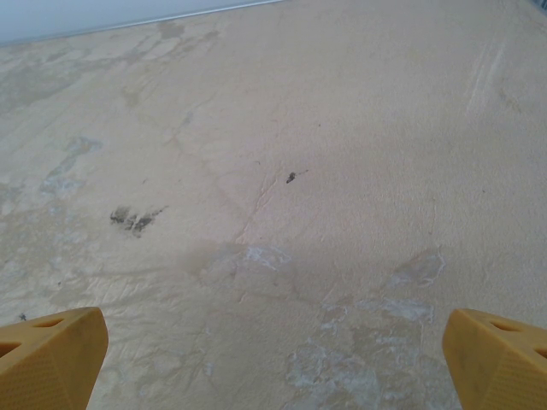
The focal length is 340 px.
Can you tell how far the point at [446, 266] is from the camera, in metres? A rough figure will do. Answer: Maybe 0.16 metres.
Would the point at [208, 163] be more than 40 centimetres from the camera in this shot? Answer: no
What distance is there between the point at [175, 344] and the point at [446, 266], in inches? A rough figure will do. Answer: It comes to 5 inches.
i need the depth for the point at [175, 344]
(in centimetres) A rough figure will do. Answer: About 15 centimetres.
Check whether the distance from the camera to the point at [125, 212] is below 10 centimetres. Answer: no
